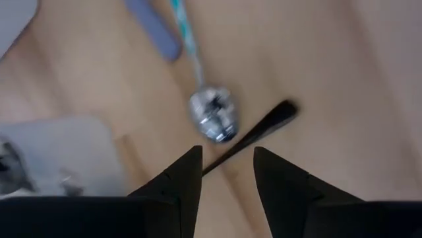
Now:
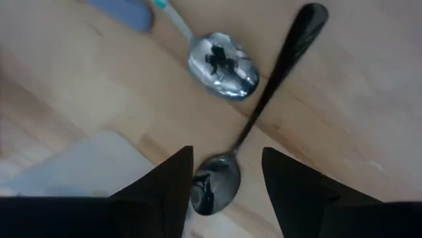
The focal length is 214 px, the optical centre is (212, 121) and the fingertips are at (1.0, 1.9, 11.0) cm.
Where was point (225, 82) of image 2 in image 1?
[209, 124]
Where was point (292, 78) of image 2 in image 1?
[259, 144]
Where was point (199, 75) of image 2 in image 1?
[193, 111]
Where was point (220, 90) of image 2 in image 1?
[202, 129]
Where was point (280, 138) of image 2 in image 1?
[234, 185]
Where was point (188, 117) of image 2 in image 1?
[169, 137]
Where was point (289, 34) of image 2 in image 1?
[269, 114]
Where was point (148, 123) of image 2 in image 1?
[135, 128]
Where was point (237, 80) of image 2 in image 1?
[219, 126]
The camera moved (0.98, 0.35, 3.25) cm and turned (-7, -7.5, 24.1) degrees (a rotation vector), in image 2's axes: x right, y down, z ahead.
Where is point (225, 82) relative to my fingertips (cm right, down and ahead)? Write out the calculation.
Match in image 1: (209, 124)
Lens distortion: small, but there's too little parallax to triangulate reliably
Estimated depth: about 13.9 cm
Right of the camera = (x - centre x) * depth / focal length = (225 - 212) * 13.9 / 214 = 0.8 cm
Down from the camera = (y - centre y) * depth / focal length = (82 - 121) * 13.9 / 214 = -2.5 cm
Offset = (right, down, depth) - fingertips = (0.8, -2.5, 13.9) - (1.0, 1.9, 11.0) = (-0.2, -4.4, 2.9) cm
Is that point where the fingertips would close? no
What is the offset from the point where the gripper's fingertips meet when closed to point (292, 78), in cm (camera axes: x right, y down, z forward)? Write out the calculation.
Match in image 1: (259, 144)
Lens distortion: small
With the camera's turn undone = (259, 144) rotated by (7, 7.5, -24.1) degrees = (289, 91)
Shift in y = 91 - 78 = 13 px
Pixels from centre = 91 - 121 = -30 px
Depth = (focal length * move down - pixels from centre * move ahead) / shift = (214 * 0.35 - (-30) * 3.25) / 13 = (74.9 - (-97.5)) / 13 = 172.4 / 13 = 13.3 cm
Right of the camera = (x - centre x) * depth / focal length = (292 - 212) * 13.3 / 214 = 5.0 cm
Down from the camera = (y - centre y) * depth / focal length = (78 - 121) * 13.3 / 214 = -2.7 cm
Offset = (right, down, depth) - fingertips = (5.0, -2.7, 13.3) - (1.0, 1.9, 11.0) = (4.0, -4.6, 2.3) cm
Is that point where the fingertips would close? no
